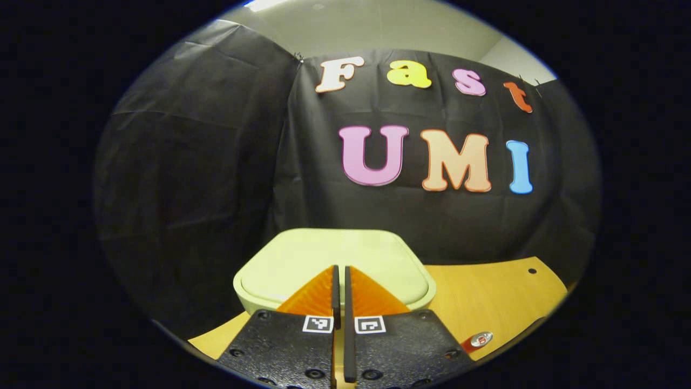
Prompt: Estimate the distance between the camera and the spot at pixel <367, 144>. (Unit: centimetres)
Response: 69.3

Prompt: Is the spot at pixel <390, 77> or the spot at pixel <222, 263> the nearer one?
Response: spot at pixel <222, 263>

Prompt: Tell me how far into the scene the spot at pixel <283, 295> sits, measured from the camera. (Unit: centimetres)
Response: 11.4

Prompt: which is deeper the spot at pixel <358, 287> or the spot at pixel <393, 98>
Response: spot at pixel <393, 98>

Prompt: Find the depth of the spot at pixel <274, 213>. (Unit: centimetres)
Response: 83.8

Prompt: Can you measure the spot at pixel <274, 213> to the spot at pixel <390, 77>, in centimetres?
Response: 99.7

